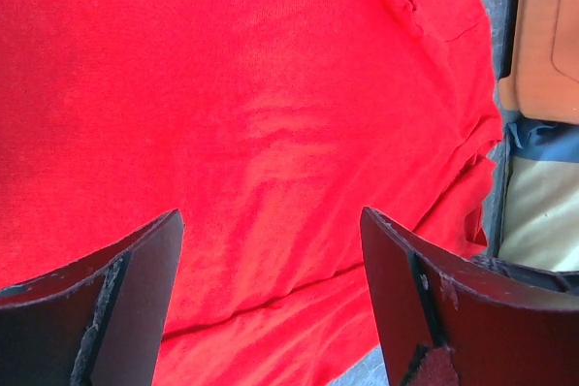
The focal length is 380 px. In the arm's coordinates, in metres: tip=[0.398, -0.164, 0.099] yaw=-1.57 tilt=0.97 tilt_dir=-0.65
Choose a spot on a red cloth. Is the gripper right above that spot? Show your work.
Red cloth: at (263, 87)
Where the gripper would land: (168, 185)
Error right in the image: about 0.068 m
Error up in the image: about 0.056 m
Image right, in the arm's axes = (cos(yaw), sin(yaw)) = (cos(-1.57), sin(-1.57)) = (0.001, -1.000)
Image up, in the arm's axes = (-sin(yaw), cos(yaw)) = (1.000, 0.001)
Move = error right * image right + error up * image up = 0.068 * (0.001, -1.000) + 0.056 * (1.000, 0.001) = (0.056, -0.068) m
Target = tip + move = (0.398, -0.164) + (0.056, -0.068) = (0.454, -0.232) m
Distance to move = sqrt(0.056^2 + (-0.068)^2) = 0.088 m
Lined up (within 0.02 m)? 0.088 >= 0.02, so no
